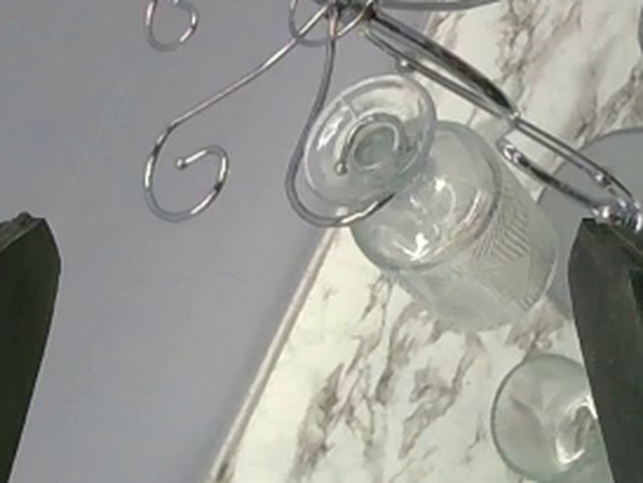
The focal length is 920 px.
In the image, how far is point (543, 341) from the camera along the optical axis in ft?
2.14

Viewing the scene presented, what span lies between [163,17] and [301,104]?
0.16 meters

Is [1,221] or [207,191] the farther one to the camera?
[207,191]

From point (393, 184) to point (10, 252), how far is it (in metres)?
0.21

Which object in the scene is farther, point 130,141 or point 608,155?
point 130,141

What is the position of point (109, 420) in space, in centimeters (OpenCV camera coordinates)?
(-17.0, 14.2, 76.5)

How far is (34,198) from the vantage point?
2.201 feet

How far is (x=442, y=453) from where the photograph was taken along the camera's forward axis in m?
0.68

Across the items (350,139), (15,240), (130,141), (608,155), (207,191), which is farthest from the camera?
(207,191)

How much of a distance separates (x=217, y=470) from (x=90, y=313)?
19.6cm

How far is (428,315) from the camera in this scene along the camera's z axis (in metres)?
0.73

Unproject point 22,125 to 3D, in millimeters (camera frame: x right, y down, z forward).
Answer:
(-211, -82, 649)

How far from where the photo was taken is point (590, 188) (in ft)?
2.16

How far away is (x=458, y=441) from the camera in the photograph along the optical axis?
2.208 ft

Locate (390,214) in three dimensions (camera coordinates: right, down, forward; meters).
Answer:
(0.026, -0.011, 0.347)

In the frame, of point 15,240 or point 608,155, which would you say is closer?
point 15,240

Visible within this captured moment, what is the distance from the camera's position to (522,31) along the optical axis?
2.495 feet

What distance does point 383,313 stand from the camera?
75.9 centimetres

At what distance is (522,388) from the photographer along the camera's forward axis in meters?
0.59

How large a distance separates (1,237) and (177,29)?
596mm

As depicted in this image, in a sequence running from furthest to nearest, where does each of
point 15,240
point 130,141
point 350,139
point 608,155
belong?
point 130,141, point 608,155, point 350,139, point 15,240

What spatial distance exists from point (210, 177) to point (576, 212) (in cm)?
29.6

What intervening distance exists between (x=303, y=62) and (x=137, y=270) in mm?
224
